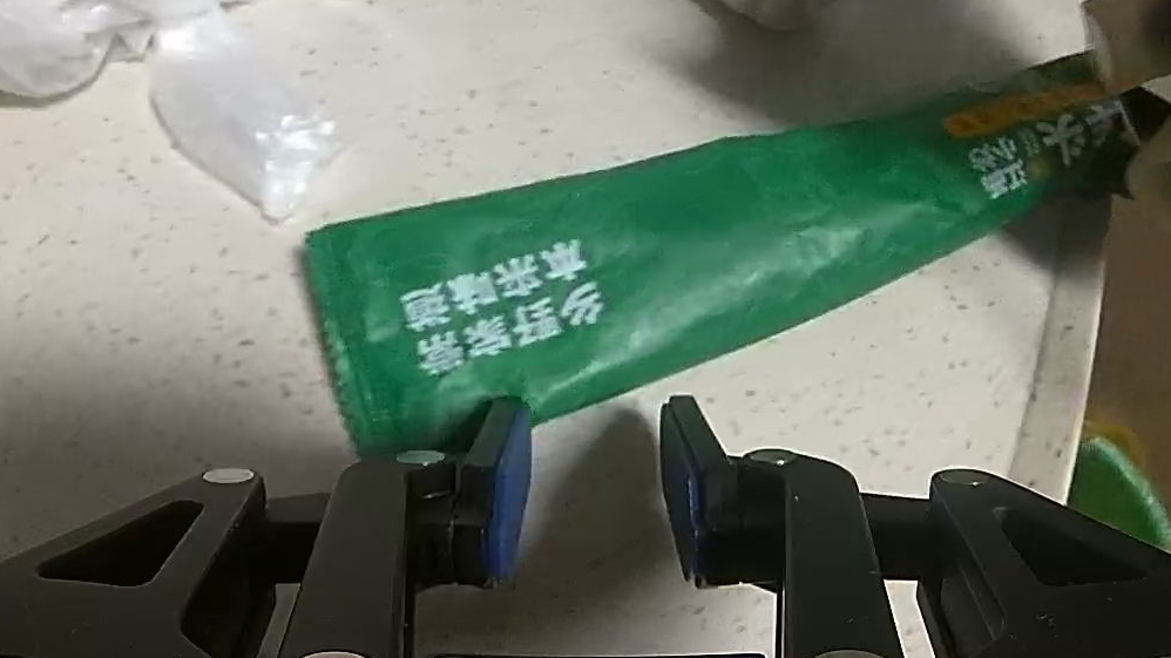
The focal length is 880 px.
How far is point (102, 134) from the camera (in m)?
0.214
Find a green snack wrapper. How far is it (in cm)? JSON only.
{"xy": [563, 292], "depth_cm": 18.0}
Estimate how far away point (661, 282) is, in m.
0.184
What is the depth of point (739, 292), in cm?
18.7
